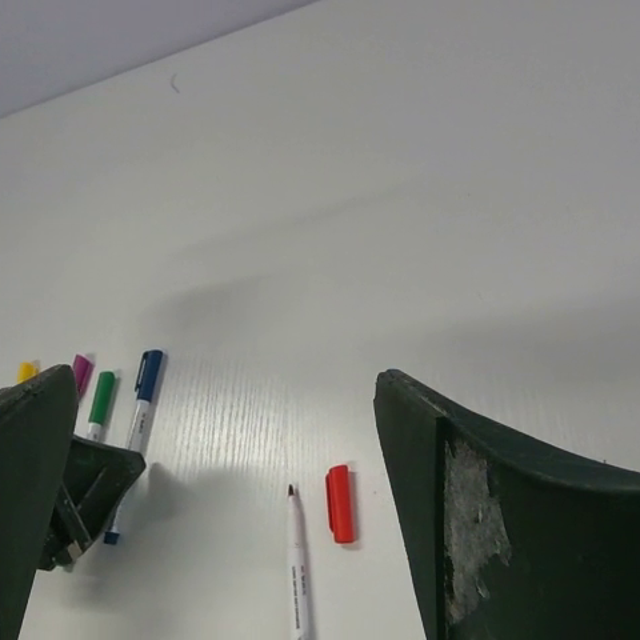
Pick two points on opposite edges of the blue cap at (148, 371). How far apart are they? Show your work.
True size ≈ 3.7 cm
Endpoints: (142, 398), (154, 351)
Size in pixels = sqrt((154 - 142)^2 + (398 - 351)^2) = 49 px
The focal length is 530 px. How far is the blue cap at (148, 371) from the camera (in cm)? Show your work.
Distance from the camera = focal length * true size / size in pixels = 530 * 3.7 / 49 = 40.0 cm
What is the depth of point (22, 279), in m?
0.53
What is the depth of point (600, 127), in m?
0.34
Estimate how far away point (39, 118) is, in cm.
66.9
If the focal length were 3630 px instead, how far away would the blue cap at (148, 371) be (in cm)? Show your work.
Distance from the camera = focal length * true size / size in pixels = 3630 * 3.7 / 49 = 274.1 cm
